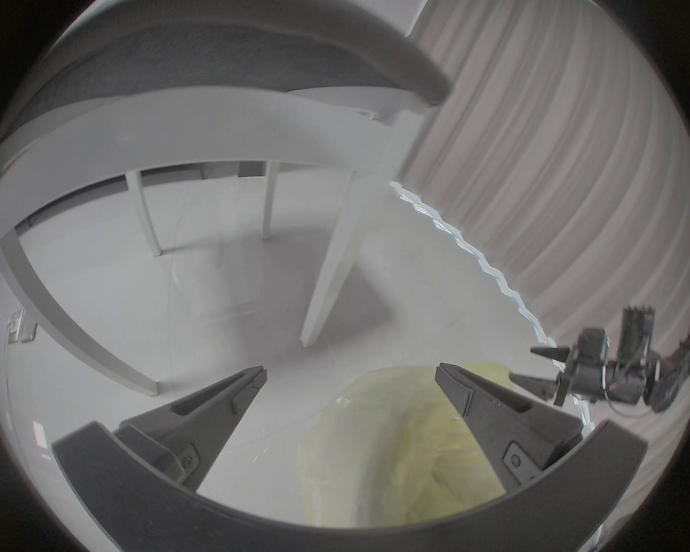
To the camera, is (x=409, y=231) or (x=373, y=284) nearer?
(x=373, y=284)

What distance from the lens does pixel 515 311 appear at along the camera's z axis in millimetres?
821

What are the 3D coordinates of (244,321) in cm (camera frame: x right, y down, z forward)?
(-22.1, 9.5, 37.1)

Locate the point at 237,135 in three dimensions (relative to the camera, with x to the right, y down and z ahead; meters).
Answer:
(-0.057, -0.075, 0.074)

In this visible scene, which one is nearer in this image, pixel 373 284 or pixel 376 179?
pixel 376 179

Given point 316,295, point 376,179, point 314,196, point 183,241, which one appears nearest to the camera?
point 376,179

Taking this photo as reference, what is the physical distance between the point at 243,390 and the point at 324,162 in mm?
139

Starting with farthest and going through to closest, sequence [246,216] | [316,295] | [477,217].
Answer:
1. [477,217]
2. [246,216]
3. [316,295]

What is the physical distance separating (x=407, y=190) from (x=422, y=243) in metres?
0.751

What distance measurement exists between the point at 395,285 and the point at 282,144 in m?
0.571

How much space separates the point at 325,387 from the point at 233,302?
27.8 cm

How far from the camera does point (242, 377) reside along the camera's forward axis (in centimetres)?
7.7

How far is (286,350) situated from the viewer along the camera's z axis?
1.182 ft

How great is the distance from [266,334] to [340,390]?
0.194 metres

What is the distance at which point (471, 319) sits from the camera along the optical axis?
24.68 inches

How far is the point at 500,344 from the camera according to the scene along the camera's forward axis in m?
0.588

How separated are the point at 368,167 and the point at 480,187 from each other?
131.7cm

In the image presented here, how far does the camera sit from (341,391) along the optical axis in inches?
13.37

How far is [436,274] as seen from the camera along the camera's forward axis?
751 millimetres

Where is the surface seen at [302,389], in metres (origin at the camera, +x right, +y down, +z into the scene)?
(-0.083, 0.215, 0.320)

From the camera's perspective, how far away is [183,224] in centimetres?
48.4

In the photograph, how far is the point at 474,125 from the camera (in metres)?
0.856

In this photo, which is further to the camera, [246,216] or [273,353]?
[246,216]
